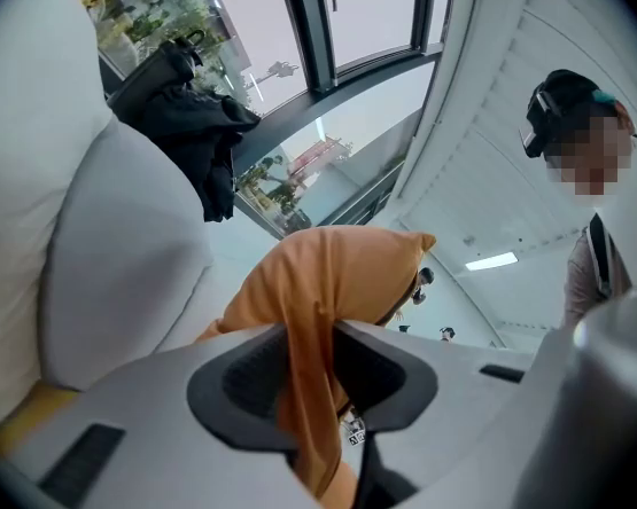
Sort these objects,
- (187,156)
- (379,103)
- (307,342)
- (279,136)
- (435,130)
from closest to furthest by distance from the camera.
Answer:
1. (307,342)
2. (187,156)
3. (279,136)
4. (379,103)
5. (435,130)

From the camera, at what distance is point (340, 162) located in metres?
1.23

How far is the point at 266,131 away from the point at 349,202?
174.3cm

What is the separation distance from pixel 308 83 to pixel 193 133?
0.67 m

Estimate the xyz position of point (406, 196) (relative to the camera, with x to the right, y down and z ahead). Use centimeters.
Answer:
(171.8, -109.5, 305.5)

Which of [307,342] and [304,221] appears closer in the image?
[307,342]

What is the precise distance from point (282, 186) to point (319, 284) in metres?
1.04

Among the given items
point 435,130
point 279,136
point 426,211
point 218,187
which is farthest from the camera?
point 426,211

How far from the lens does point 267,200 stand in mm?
1026

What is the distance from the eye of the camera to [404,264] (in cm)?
12.4

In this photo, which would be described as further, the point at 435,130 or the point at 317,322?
the point at 435,130

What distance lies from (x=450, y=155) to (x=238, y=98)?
2764 mm

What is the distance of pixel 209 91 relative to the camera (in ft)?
0.78

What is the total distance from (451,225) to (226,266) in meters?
3.77

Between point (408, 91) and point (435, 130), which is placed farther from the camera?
point (435, 130)

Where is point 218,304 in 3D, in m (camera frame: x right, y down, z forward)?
(-0.169, 0.088, 0.266)

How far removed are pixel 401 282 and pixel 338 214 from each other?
2123 millimetres

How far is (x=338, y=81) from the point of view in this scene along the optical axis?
0.55 meters

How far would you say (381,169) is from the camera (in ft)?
6.48

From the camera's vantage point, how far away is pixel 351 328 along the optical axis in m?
0.10

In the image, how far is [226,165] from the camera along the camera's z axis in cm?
29.8

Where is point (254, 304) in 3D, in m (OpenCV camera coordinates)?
(-0.043, 0.034, 0.111)

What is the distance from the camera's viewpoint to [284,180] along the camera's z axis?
984mm
